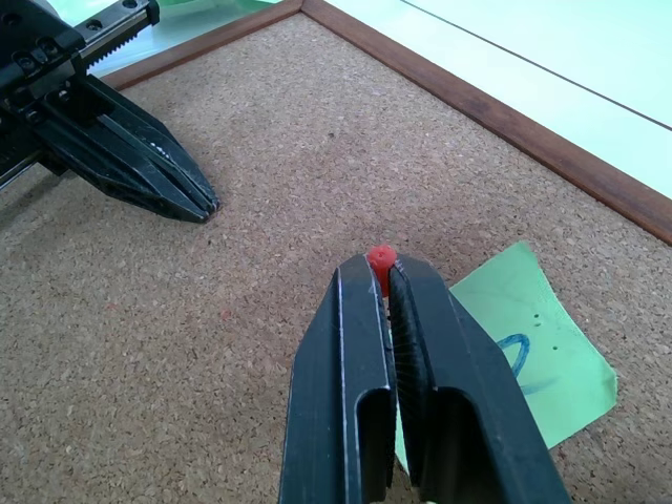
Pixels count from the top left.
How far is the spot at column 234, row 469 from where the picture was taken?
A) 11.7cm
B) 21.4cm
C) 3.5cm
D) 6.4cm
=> A) 11.7cm
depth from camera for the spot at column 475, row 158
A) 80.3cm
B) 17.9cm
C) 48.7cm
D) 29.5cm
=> B) 17.9cm
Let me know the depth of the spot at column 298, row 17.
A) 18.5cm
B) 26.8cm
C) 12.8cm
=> B) 26.8cm
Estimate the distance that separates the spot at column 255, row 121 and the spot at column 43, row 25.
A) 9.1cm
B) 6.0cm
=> A) 9.1cm
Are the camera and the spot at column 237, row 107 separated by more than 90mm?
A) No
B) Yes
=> B) Yes
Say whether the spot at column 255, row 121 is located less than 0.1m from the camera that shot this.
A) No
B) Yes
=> A) No
